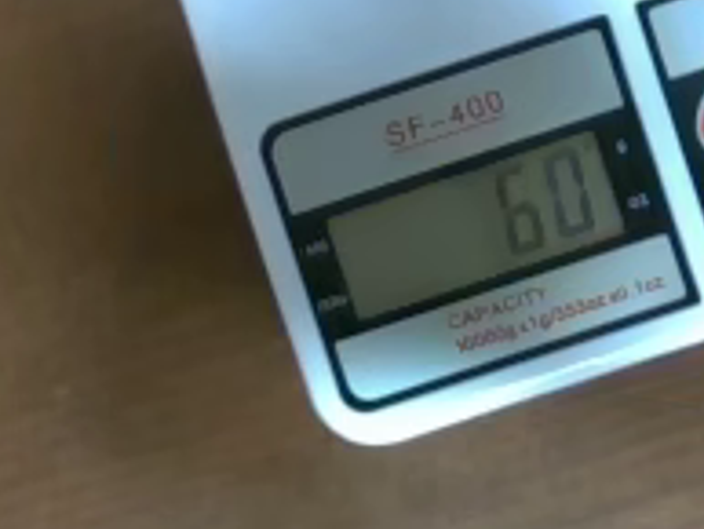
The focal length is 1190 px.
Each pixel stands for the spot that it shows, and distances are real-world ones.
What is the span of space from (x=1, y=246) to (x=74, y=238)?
0.015 metres

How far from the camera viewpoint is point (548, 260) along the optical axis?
21.8cm

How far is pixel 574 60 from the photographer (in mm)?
220

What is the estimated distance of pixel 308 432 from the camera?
0.233 m

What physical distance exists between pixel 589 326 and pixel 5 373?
0.116m

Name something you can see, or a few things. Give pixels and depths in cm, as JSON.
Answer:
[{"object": "scale", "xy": [603, 129], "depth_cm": 21.9}]

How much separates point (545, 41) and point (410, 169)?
0.112 feet

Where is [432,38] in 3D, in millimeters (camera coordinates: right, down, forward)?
(15, -41, 222)

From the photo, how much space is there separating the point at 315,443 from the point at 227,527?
0.024 m

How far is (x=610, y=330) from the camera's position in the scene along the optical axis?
0.217m

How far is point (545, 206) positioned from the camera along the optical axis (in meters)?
0.219

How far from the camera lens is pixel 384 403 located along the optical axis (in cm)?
21.7

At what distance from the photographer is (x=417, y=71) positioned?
221 mm

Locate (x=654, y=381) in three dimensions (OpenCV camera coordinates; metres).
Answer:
(0.059, 0.023, 0.229)

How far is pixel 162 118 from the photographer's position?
246 millimetres
